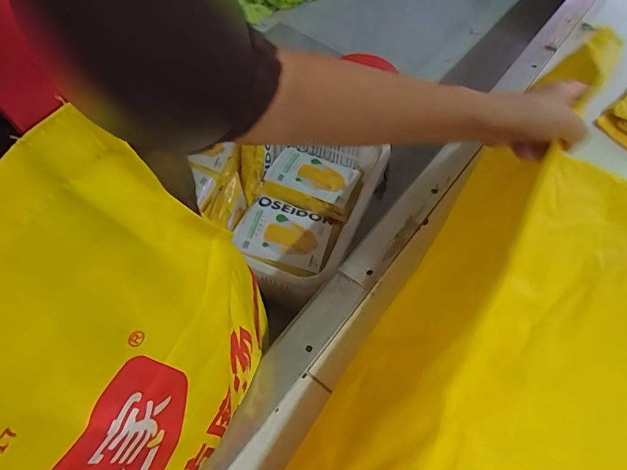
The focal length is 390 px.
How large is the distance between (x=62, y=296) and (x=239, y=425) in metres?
0.337

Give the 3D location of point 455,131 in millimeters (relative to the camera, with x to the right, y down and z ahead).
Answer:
(136, -99, 378)

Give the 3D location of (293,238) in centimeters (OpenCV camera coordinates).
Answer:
(-5.8, 1.0, 115.8)

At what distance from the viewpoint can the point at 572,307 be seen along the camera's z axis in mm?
495

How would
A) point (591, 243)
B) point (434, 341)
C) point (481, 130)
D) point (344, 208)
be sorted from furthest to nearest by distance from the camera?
1. point (344, 208)
2. point (591, 243)
3. point (481, 130)
4. point (434, 341)

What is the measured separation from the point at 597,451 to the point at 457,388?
0.149 metres

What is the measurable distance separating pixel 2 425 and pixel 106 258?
0.078 meters

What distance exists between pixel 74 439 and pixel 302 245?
0.964m

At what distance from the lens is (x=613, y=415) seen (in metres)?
0.428

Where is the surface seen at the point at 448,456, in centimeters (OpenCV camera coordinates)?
(13.8, 22.7, 40.3)

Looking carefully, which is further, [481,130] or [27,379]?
[481,130]

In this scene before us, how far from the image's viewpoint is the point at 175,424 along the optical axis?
0.832ft

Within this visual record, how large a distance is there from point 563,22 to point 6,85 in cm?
99.2

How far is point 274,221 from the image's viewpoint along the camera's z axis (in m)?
1.182

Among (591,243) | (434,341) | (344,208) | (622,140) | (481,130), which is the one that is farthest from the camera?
(344,208)

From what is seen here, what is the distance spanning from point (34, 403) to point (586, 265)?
604 millimetres

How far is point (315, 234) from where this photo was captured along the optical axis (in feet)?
3.864

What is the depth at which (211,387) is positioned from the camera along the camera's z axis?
0.276m

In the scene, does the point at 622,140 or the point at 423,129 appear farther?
the point at 622,140

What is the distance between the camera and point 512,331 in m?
0.483

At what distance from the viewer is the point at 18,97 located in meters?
0.145

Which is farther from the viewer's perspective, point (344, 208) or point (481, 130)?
point (344, 208)

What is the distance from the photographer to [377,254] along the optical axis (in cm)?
53.7
